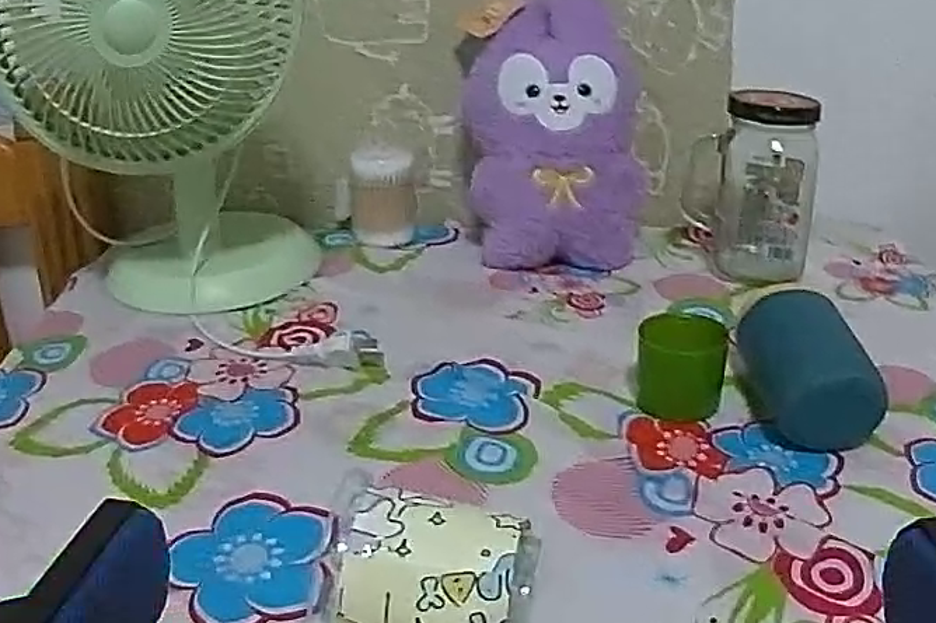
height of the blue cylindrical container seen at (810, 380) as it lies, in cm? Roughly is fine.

It's 5 cm tall.

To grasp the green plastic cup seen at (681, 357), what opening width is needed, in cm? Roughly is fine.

Maybe 5 cm.

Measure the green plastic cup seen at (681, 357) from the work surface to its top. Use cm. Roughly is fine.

Its top is 4 cm up.

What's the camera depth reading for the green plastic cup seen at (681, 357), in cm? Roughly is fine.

Maybe 45 cm.

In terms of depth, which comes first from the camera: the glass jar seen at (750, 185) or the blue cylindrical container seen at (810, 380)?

I'd say the blue cylindrical container.

